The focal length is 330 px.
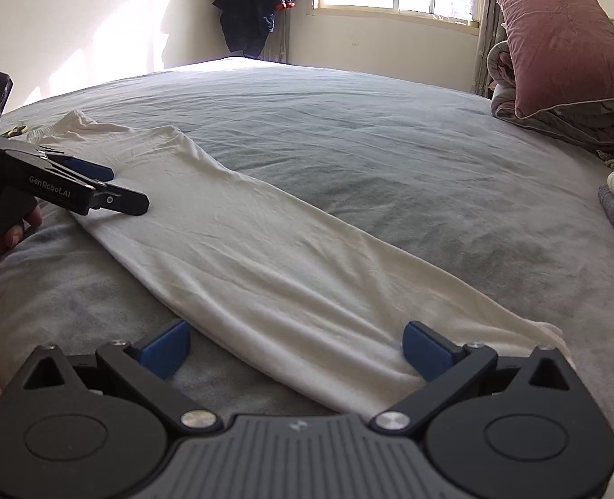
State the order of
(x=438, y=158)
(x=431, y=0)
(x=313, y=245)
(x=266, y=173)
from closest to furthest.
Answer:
1. (x=313, y=245)
2. (x=266, y=173)
3. (x=438, y=158)
4. (x=431, y=0)

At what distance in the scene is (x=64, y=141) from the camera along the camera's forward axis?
1.306ft

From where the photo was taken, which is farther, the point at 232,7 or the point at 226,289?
the point at 232,7

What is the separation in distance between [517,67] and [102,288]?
3.221 ft

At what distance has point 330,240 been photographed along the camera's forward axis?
0.214 m

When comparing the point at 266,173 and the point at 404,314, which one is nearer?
the point at 404,314

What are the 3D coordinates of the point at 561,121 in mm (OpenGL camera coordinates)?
(737, 361, -691)

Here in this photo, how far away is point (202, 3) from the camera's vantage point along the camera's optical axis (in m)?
2.008

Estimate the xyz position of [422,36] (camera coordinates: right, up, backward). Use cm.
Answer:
(90.6, 163.4, -206.0)

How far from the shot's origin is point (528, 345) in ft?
0.459

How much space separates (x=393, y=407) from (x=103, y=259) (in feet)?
0.649

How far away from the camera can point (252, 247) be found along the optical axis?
0.202 m

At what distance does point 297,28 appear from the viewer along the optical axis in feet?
7.944

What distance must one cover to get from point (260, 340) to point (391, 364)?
0.058m

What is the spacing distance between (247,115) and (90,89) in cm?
96.5

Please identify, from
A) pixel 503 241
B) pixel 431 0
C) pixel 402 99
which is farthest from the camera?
pixel 431 0

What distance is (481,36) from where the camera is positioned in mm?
1734

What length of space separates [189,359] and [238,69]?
1501 mm

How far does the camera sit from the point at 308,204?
0.248 meters

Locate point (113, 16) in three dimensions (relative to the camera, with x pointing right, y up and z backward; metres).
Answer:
(-1.203, 1.460, -1.423)

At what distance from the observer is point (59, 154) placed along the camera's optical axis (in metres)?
0.242

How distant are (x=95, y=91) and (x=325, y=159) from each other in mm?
1080
